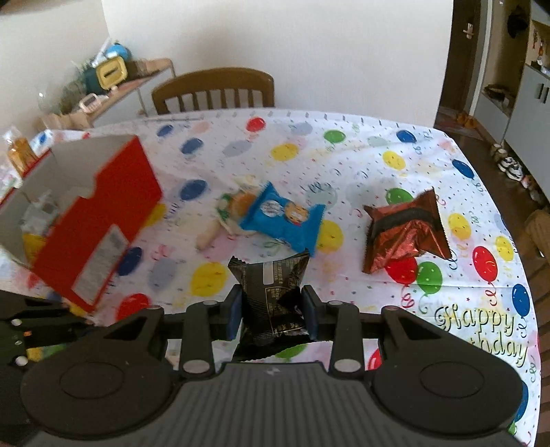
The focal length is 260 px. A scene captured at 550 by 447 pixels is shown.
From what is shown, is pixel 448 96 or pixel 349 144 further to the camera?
pixel 448 96

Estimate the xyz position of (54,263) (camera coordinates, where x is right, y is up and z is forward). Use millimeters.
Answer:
(-211, -33, 181)

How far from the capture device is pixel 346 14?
0.712 metres

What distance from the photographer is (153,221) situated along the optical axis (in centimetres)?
32.1

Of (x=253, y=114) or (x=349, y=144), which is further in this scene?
(x=253, y=114)

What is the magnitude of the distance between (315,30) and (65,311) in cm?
113.2

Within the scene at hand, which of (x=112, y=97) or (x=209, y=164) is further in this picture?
(x=112, y=97)

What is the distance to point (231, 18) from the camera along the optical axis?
79.3 cm

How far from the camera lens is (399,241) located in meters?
0.227

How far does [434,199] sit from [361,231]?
0.092 metres

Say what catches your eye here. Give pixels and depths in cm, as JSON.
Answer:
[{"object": "wooden chair", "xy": [213, 86], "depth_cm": 74.1}, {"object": "balloon-print tablecloth", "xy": [343, 172], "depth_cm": 35.4}, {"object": "white-and-green packet", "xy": [233, 206], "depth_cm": 28.3}, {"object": "crumpled red-brown foil packet", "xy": [405, 234], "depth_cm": 22.2}, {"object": "blue packet", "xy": [285, 217], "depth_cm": 26.1}, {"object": "open red box", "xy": [103, 220], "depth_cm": 24.5}]

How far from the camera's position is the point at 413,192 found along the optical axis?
319mm

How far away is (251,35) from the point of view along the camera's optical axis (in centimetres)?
85.0

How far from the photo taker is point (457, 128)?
187.0 cm

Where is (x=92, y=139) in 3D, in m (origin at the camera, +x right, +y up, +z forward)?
(-0.269, 0.136, 0.300)

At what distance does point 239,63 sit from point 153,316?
116.8cm

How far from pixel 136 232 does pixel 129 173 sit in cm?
7.8

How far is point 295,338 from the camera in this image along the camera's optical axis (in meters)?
0.119
